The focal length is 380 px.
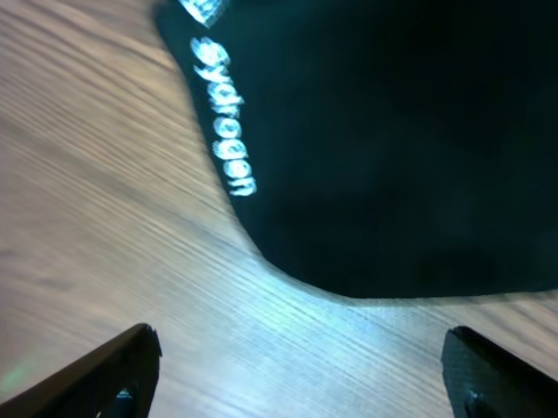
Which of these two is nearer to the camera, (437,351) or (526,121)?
(526,121)

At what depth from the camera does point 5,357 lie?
311mm

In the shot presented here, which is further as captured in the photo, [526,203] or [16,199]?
[16,199]

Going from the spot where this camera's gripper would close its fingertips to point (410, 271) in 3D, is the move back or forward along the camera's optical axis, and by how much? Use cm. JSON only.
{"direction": "forward", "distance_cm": 6.8}

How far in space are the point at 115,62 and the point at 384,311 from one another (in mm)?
175

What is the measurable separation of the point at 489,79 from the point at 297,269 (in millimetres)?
115

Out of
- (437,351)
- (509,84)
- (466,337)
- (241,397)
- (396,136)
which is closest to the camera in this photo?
(466,337)

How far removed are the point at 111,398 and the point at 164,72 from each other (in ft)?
0.474

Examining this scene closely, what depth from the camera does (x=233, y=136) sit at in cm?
17.5

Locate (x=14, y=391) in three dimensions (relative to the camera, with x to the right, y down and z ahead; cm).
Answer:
(-21.9, 15.2, 32.4)

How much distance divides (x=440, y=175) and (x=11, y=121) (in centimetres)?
23.5

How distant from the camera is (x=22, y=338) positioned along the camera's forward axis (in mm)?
294

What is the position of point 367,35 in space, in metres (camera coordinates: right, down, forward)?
(0.034, -0.066, 0.140)

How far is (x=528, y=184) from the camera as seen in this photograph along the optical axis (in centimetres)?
13.5

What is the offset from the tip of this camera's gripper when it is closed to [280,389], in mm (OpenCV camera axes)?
(-4, 68, 119)

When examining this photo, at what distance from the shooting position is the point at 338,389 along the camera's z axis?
0.652 feet

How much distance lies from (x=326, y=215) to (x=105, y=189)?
0.127m

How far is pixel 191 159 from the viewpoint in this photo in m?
0.187

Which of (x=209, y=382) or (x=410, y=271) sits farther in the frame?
(x=209, y=382)

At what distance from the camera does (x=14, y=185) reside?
0.241m

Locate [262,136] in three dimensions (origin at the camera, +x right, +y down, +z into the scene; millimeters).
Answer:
(-7, -32, 169)

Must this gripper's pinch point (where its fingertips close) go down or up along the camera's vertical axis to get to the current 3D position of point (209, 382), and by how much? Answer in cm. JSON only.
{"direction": "down", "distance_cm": 7.2}

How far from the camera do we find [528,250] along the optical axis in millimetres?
142

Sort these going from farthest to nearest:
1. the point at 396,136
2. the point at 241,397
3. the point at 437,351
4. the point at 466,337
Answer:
the point at 241,397
the point at 437,351
the point at 396,136
the point at 466,337

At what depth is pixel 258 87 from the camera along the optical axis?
0.534 ft

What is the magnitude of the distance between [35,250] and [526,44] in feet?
0.947

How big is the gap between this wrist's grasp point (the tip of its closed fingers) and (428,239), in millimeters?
87
